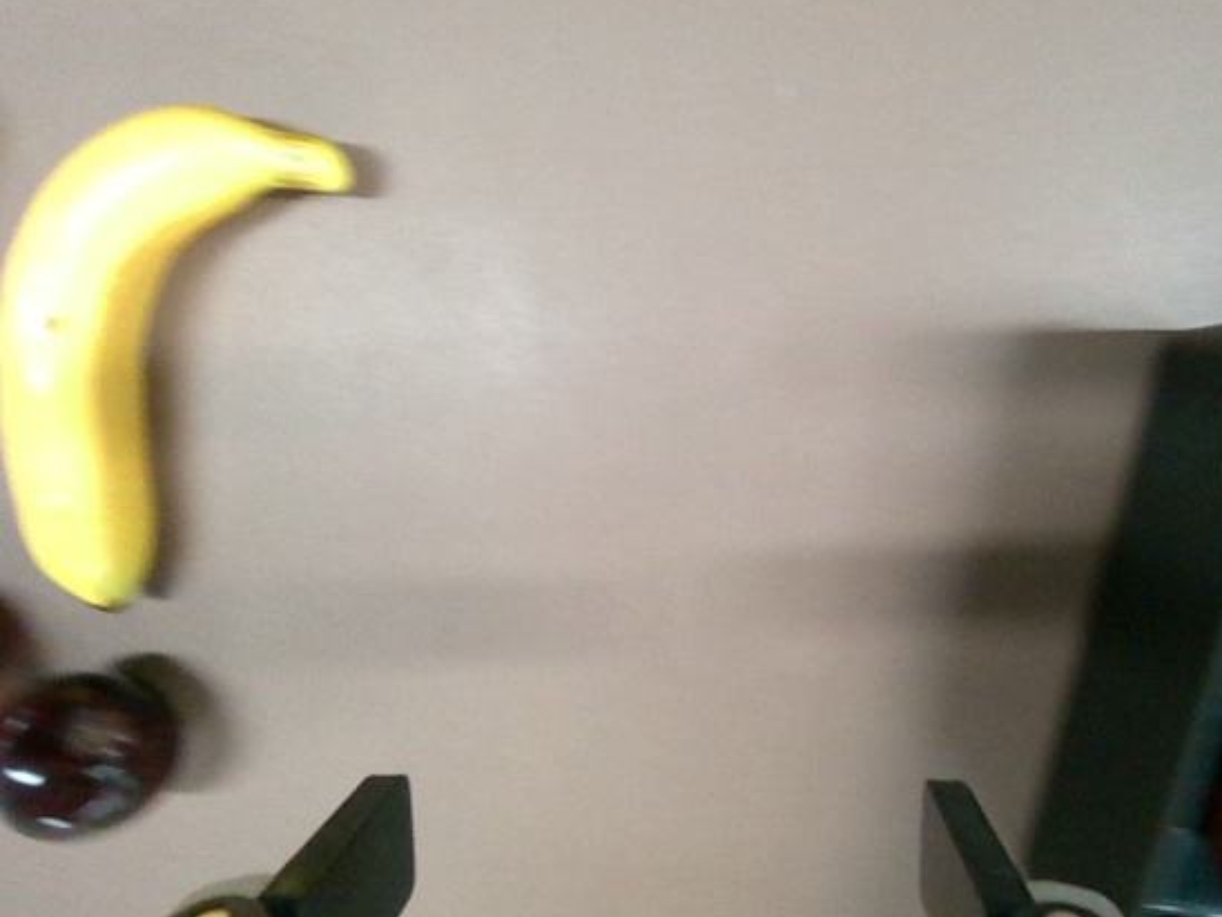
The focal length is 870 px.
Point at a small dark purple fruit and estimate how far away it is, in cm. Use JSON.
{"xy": [85, 739], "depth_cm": 30.4}
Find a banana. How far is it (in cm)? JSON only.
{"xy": [105, 226], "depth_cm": 28.1}
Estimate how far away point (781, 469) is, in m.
0.318
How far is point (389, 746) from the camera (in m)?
0.348
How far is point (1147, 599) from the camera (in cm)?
27.6
